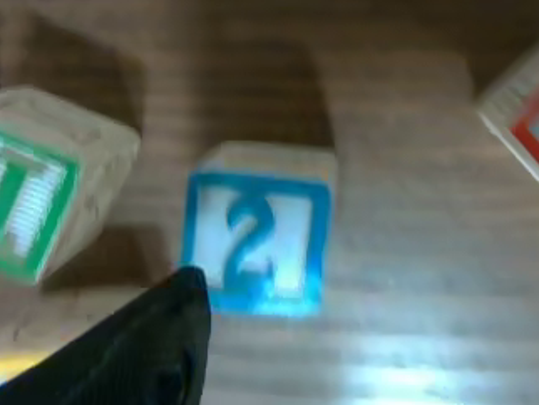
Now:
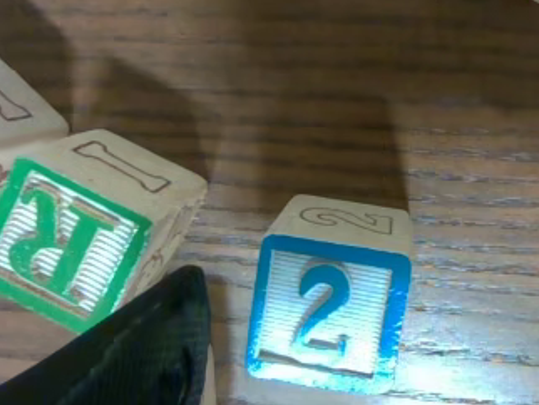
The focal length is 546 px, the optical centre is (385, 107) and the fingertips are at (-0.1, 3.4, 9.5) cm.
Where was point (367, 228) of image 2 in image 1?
[290, 162]
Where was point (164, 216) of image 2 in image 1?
[95, 162]
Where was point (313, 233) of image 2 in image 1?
[238, 167]
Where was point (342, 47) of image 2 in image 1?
out of view
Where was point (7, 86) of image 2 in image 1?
out of view
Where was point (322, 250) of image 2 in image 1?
[246, 183]
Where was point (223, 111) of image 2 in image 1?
[150, 64]
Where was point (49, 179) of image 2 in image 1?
out of view
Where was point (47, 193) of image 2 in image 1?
out of view
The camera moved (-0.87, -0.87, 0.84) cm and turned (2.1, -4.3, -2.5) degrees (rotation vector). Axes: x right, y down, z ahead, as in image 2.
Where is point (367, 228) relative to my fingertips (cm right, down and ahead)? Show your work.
In image 1: (290, 162)
Lens distortion: small
With the camera's turn undone = (290, 162) rotated by (-2.1, 4.3, 2.5) degrees = (329, 178)
Shift in y = 178 − 228 = -50 px
Pixels from centre = 178 − 107 = 71 px
Depth = (focal length × move down − pixels from centre × move ahead) / shift = (546 × (-0.87) − 71 × 0.84) / (-50) = (-475.02 − 59.64) / (-50) = -534.66 / (-50) = 10.7 cm
Right of the camera = (x − centre x) × depth / focal length = (367 − 385) × 10.7 / 546 = -0.4 cm
Down from the camera = (y − centre y) × depth / focal length = (228 − 107) × 10.7 / 546 = 2.4 cm
From the fingertips = (right, down, depth) − fingertips = (-0.4, 2.4, 10.7) − (-0.1, 3.4, 9.5) = (-0.3, -1.0, 1.2) cm
Between the fingers? maybe
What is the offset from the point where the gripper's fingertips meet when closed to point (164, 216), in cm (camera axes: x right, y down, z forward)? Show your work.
In image 1: (95, 162)
Lens distortion: small
With the camera's turn undone = (95, 162) rotated by (-2.1, 4.3, 2.5) degrees = (142, 169)
Shift in y = 169 − 216 = -47 px
Pixels from centre = 169 − 107 = 62 px
Depth = (focal length × move down − pixels from centre × move ahead) / shift = (546 × (-0.87) − 62 × 0.84) / (-47) = (-475.02 − 52.08) / (-47) = -527.1 / (-47) = 11.2 cm
Right of the camera = (x − centre x) × depth / focal length = (164 − 385) × 11.2 / 546 = -4.5 cm
Down from the camera = (y − centre y) × depth / focal length = (216 − 107) × 11.2 / 546 = 2.2 cm
From the fingertips = (right, down, depth) − fingertips = (-4.5, 2.2, 11.2) − (-0.1, 3.4, 9.5) = (-4.4, -1.2, 1.7) cm
Between the fingers? no
